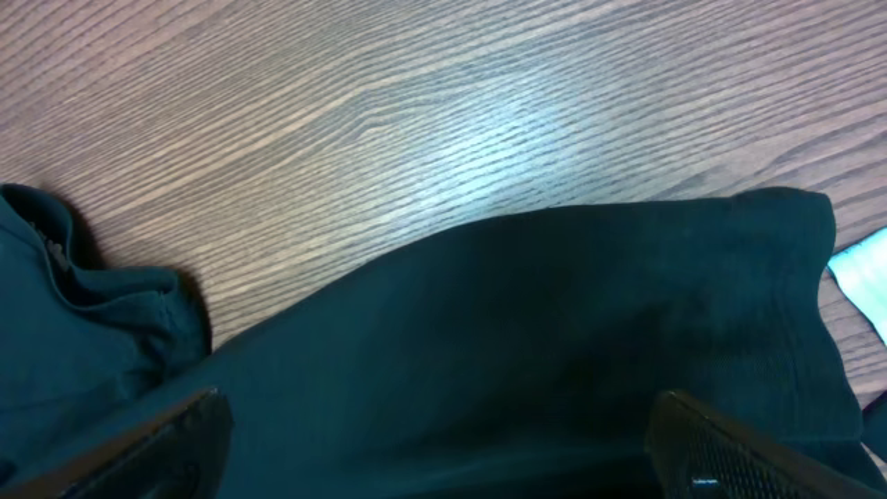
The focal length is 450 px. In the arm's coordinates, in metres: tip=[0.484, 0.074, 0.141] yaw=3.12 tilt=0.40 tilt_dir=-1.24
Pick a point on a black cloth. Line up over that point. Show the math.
Black cloth: pixel (460, 374)
Where the gripper would land: (479, 303)
Gap right in the picture: about -0.009 m
Gap up in the picture: about -0.037 m
Picture right, in the arm's axes = (cos(yaw), sin(yaw)) = (cos(3.12), sin(3.12)) = (-1.000, 0.022)
Picture up, in the arm's axes = (-sin(yaw), cos(yaw)) = (-0.022, -1.000)
Move = gap right * picture right + gap up * picture up = -0.009 * (-1.000, 0.022) + (-0.037) * (-0.022, -1.000) = (0.010, 0.037) m
Target = tip + move = (0.484, 0.074) + (0.010, 0.037) = (0.494, 0.111) m
Distance to move = sqrt(0.010^2 + 0.037^2) = 0.038 m
Lined up before the move (within 0.02 m)? 0.038 >= 0.02, so no
